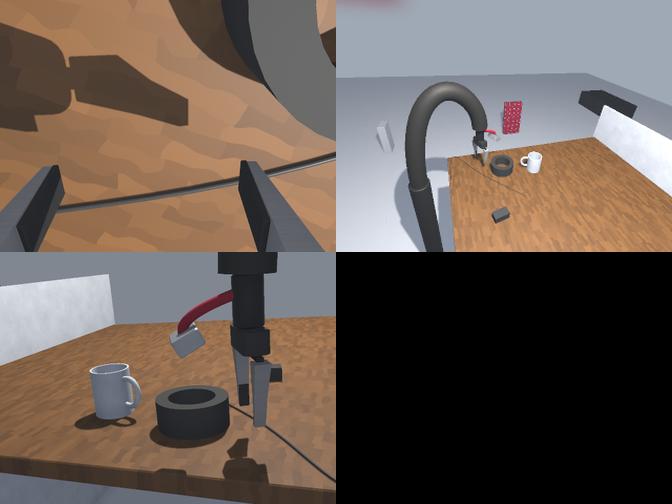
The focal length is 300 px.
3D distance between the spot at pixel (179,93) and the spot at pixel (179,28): 3.1cm
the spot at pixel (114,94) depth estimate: 15.1cm
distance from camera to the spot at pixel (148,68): 14.5cm
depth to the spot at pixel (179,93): 15.1cm
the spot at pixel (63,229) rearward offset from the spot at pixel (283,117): 3.3cm
